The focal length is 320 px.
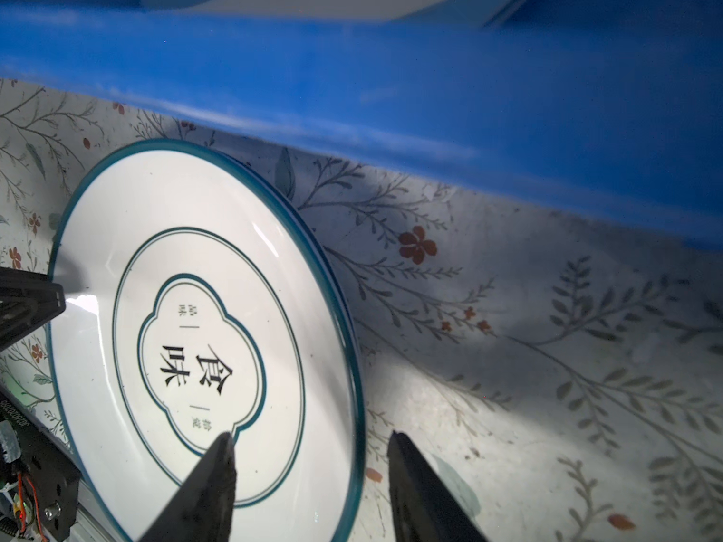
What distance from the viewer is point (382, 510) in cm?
15.1

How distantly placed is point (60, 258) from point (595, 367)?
25.0cm

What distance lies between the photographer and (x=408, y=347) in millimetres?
139

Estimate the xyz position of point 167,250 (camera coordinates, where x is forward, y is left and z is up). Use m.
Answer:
(0.141, 0.093, 0.010)

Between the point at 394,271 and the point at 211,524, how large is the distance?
0.099 m

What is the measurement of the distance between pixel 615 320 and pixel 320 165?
0.118 meters

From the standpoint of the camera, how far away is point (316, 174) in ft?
0.463

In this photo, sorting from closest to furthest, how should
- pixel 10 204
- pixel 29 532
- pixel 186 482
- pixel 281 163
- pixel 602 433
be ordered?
pixel 186 482 < pixel 602 433 < pixel 281 163 < pixel 10 204 < pixel 29 532

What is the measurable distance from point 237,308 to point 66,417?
0.467 feet

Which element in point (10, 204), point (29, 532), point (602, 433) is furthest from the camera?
point (29, 532)

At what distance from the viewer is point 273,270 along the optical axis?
0.122 metres

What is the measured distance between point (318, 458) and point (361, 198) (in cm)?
10.1

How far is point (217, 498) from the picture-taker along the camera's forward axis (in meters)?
0.072

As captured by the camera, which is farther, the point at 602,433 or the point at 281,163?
the point at 281,163

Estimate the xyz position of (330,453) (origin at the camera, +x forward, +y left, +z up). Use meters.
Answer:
(0.124, 0.013, -0.066)

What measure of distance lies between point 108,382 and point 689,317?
25.6 cm

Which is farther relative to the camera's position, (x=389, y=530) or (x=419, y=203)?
(x=389, y=530)

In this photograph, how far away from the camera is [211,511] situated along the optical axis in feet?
0.223

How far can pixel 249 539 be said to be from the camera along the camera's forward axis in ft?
0.473

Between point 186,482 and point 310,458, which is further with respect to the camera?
point 310,458

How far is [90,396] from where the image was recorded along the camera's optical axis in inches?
6.61

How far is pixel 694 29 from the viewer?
10.0 cm

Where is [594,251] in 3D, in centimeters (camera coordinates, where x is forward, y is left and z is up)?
(11.7, -7.5, 0.6)
